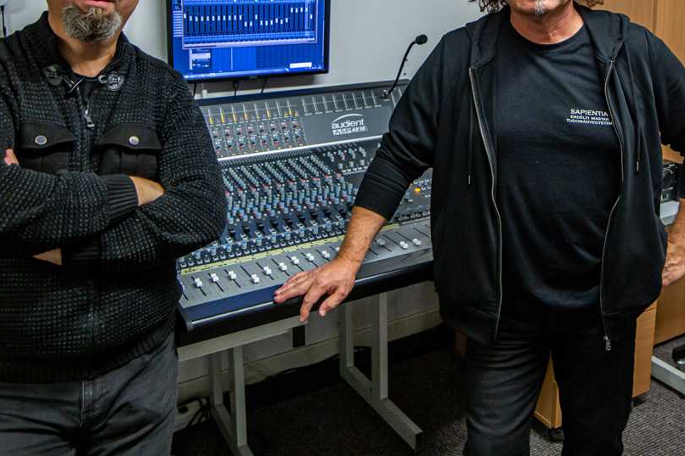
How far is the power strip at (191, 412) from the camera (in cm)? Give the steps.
Opposite edges: (204, 398), (176, 430)
Real span ≈ 15.5 cm
Apparent span = √((204 − 176)² + (430 − 398)²) = 43 px
Focal length ≈ 740 px
Depth = focal length × real span / apparent span = 740 × 15.5 / 43 = 266.7 cm
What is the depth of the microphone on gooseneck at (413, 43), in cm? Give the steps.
Opposite edges: (424, 34), (383, 97)
Real span ≈ 25.2 cm
Apparent span = √((424 − 383)² + (97 − 34)²) = 75 px
Depth = focal length × real span / apparent span = 740 × 25.2 / 75 = 248.6 cm
